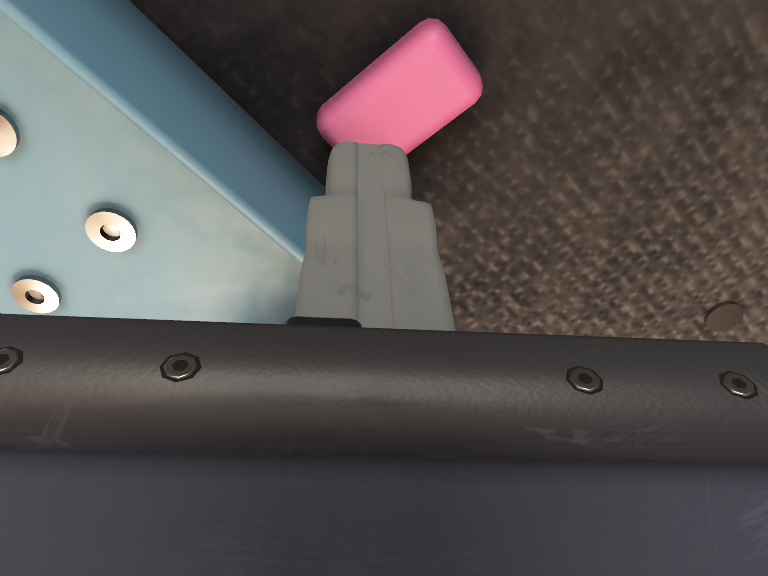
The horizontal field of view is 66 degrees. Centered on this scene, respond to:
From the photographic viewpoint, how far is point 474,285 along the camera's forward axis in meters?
0.341

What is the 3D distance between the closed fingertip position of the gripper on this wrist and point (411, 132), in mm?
104

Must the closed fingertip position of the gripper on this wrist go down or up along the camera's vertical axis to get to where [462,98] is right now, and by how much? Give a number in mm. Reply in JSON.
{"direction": "up", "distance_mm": 49}

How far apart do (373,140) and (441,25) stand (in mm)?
54

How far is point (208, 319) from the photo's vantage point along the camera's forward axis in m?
0.339

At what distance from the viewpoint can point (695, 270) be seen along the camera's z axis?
34.0cm

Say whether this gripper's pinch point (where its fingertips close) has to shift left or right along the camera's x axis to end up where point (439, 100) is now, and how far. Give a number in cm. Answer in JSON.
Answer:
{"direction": "right", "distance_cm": 2.8}

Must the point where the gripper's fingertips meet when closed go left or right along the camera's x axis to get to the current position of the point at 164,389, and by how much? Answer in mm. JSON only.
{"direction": "left", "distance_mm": 21}

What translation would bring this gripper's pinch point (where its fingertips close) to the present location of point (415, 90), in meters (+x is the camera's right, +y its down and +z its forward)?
(0.018, -0.052, 0.084)

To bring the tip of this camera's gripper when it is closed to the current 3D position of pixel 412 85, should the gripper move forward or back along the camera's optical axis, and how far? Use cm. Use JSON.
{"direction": "forward", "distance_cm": 8.2}

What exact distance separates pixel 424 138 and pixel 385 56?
0.126 ft

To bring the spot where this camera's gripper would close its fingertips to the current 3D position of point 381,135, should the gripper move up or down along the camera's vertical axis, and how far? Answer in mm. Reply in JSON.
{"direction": "up", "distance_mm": 36}

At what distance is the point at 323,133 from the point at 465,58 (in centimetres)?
6.8

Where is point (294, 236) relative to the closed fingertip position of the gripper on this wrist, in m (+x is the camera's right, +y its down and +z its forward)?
(-0.031, 0.010, 0.076)

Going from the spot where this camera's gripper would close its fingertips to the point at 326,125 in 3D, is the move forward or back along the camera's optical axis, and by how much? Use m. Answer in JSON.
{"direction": "forward", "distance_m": 0.093}

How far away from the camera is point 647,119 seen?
0.280m

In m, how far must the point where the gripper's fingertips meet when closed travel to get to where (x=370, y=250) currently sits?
0.050

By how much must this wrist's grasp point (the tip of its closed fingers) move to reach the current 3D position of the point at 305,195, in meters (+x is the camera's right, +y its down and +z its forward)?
(-0.031, -0.011, 0.106)

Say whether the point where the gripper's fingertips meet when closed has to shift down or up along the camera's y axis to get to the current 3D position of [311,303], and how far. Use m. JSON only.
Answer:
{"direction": "down", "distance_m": 0.033}

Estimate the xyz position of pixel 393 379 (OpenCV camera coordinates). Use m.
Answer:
(0.001, 0.011, 0.072)
